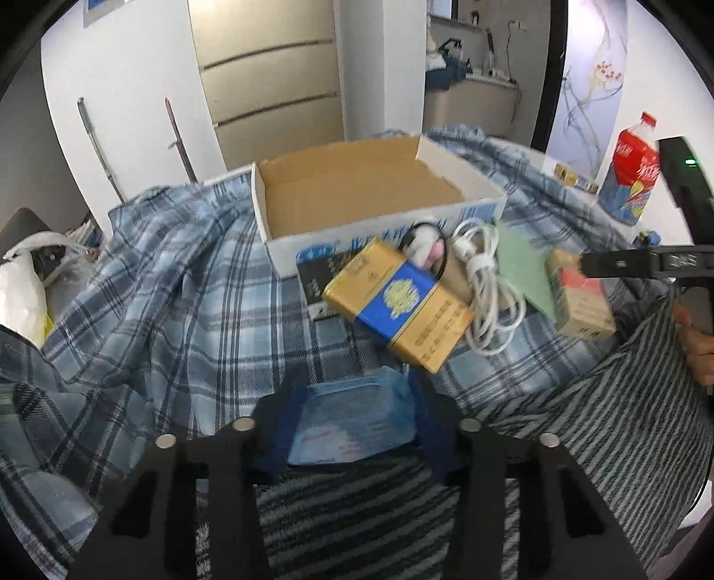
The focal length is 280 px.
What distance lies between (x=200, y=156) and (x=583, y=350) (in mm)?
1714

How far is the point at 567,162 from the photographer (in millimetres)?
1322

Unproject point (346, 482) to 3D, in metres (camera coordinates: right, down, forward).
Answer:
(-0.005, 0.081, 0.104)

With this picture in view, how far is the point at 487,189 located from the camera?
0.261 metres

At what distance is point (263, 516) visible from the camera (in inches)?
3.56

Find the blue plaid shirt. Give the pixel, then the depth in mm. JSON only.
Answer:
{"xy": [178, 312], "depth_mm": 195}

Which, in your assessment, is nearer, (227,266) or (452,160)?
(227,266)

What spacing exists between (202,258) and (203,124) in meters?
1.398

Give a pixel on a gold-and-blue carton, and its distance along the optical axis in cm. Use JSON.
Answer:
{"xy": [397, 312], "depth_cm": 16.6}

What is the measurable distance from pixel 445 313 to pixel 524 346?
0.077 metres

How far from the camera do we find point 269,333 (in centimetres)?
19.7

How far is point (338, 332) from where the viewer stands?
194 millimetres

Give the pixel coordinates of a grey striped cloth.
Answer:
(602,424)

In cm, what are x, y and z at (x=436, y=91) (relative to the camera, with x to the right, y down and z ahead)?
(42.5, -111.6, 110.1)

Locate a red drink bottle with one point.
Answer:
(629, 174)

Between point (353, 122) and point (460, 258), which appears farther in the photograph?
point (353, 122)

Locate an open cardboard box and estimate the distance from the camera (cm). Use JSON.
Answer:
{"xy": [361, 196], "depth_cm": 30.4}

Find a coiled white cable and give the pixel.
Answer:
[486,290]

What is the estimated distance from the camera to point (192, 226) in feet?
0.896

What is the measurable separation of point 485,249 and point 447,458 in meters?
0.165

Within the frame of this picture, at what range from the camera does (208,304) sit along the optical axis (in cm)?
21.5

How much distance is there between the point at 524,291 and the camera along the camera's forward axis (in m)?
0.173

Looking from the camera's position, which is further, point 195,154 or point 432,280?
point 195,154
